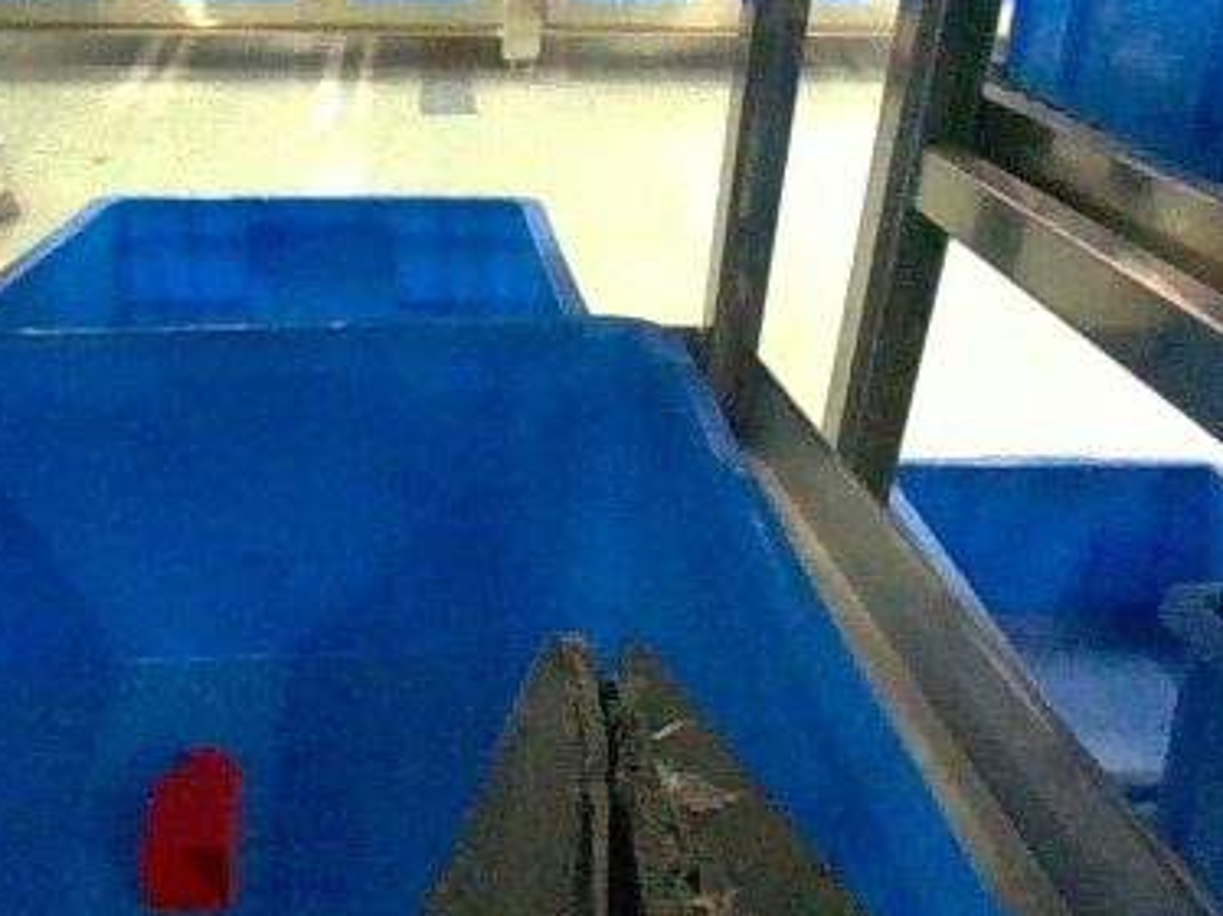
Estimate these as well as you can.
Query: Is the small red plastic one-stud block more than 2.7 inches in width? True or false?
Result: False.
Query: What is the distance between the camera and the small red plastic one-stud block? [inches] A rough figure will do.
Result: 19
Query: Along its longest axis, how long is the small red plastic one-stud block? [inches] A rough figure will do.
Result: 2
